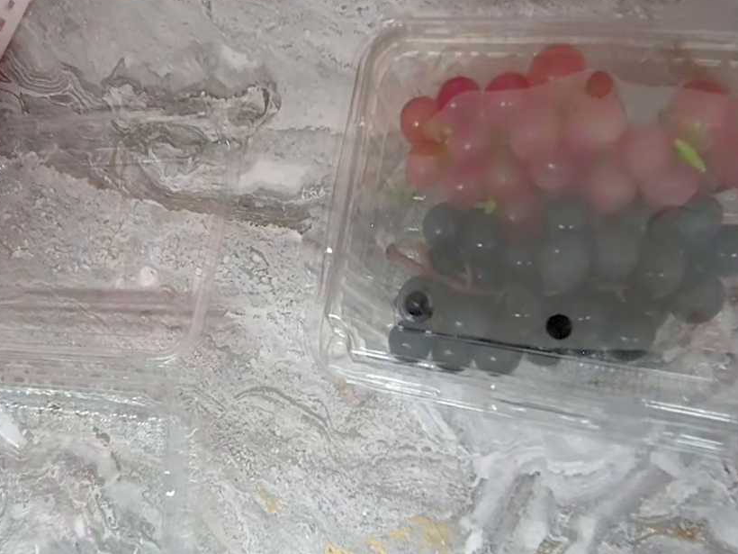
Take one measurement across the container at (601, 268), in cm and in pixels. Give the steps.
Physical span ≈ 16.6 cm
Edge pixels: (591, 430), (618, 24)
Apparent span = sqrt((618 - 591)^2 + (430 - 24)^2) = 407 px
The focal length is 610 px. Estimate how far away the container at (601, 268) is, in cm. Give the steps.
Distance from the camera = focal length * physical span / apparent span = 610 * 16.6 / 407 = 24.9 cm
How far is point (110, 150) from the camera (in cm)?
33.3
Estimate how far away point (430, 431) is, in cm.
27.5
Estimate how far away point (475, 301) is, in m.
0.239
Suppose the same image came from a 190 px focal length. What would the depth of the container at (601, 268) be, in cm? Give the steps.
Distance from the camera = focal length * physical span / apparent span = 190 * 16.6 / 407 = 7.7 cm
